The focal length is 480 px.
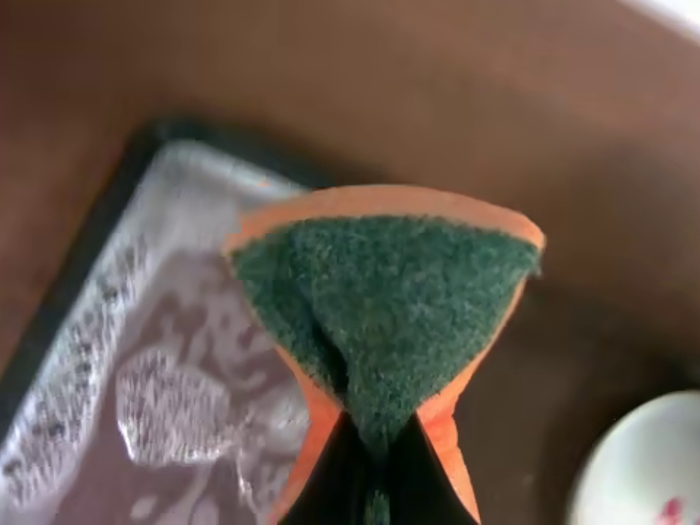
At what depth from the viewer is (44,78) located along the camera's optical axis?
281mm

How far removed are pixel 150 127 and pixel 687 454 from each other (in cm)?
40.4

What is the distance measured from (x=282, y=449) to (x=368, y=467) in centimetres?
18.7

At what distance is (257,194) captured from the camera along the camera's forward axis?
27.7cm

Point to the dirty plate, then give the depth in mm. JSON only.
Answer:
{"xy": [687, 467], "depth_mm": 300}

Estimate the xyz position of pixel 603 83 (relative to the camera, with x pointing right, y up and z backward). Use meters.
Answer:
(0.212, 0.150, -0.379)

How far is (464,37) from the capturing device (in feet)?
1.17

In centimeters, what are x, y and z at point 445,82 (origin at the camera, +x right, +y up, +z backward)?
(7.1, 13.2, -34.3)

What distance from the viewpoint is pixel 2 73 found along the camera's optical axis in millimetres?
277

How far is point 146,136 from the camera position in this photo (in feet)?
0.89

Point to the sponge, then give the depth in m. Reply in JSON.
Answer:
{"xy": [382, 298], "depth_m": 0.083}

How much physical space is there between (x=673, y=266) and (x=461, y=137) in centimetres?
19.7

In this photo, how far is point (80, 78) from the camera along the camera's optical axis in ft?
0.94

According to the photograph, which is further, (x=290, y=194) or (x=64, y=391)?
(x=290, y=194)

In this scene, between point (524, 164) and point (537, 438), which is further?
point (524, 164)

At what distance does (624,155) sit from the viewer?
0.37 m

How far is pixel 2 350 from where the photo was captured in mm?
244

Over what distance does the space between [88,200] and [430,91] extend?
23.1 centimetres

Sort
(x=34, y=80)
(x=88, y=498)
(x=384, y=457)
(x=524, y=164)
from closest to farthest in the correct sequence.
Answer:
(x=384, y=457) → (x=88, y=498) → (x=34, y=80) → (x=524, y=164)
